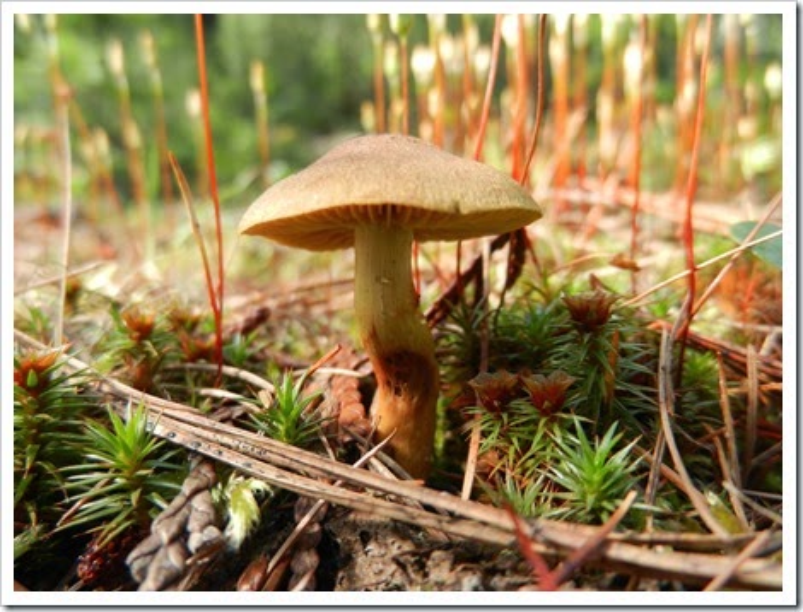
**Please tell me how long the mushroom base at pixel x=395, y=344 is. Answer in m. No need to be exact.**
Somewhere around 0.04m.

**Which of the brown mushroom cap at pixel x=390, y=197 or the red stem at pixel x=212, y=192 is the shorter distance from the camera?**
The brown mushroom cap is closer to the camera.

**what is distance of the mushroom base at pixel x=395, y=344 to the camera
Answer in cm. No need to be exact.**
I'd estimate 10cm.

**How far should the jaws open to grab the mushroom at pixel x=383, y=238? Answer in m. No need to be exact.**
I'd put it at 0.04m.

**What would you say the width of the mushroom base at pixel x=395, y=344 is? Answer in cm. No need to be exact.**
Around 1cm across.

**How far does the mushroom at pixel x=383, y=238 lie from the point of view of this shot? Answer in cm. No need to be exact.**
Around 10cm.

